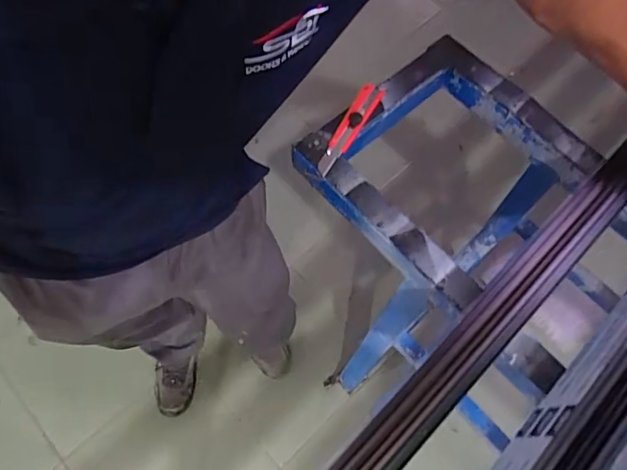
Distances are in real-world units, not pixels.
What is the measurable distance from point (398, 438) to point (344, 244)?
1042 millimetres

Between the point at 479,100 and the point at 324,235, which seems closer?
the point at 479,100

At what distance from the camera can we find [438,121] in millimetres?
1743

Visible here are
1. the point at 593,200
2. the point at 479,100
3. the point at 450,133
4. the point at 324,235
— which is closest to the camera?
the point at 593,200

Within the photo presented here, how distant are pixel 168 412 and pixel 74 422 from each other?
0.273 metres

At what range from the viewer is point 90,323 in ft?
2.195

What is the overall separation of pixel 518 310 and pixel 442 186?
1.206m

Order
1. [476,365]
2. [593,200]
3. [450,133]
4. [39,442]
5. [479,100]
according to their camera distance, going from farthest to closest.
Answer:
[450,133] → [39,442] → [479,100] → [593,200] → [476,365]

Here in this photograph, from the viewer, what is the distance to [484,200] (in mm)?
1589

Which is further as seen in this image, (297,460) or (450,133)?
(450,133)

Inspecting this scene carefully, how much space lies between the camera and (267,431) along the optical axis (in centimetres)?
133.5

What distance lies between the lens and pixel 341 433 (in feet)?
4.217

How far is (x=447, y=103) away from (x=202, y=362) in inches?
47.50

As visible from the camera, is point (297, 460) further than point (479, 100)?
Yes

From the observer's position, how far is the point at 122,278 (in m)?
0.657

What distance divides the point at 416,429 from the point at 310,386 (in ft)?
2.959

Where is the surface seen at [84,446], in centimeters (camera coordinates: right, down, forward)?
(-61.2, 56.6, 129.5)

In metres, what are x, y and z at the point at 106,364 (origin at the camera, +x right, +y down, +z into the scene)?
(-0.606, 0.378, 1.417)

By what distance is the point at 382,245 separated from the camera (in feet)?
2.291

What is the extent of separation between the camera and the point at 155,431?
1362 mm

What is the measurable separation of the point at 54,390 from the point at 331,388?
77.0 cm

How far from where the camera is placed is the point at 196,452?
1341 millimetres

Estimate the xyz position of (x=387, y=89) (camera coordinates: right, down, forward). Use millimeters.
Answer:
(122, -240, 797)
